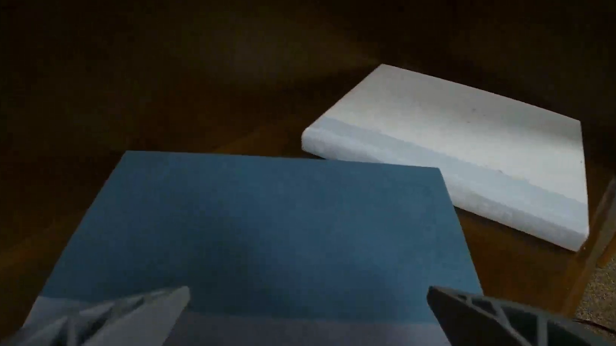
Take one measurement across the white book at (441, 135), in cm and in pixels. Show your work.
Actual size ~ 23.6 cm
Edge pixels: (341, 98), (586, 189)
Size in pixels = sqrt((586 - 341)**2 + (189 - 98)**2) = 261 px
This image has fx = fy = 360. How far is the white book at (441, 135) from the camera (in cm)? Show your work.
Distance from the camera = focal length * actual size / size in pixels = 360 * 23.6 / 261 = 32.6 cm
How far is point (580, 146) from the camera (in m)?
0.32
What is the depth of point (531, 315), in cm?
7.8
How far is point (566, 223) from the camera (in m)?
0.25
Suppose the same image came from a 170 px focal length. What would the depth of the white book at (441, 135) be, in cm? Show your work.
Distance from the camera = focal length * actual size / size in pixels = 170 * 23.6 / 261 = 15.4 cm
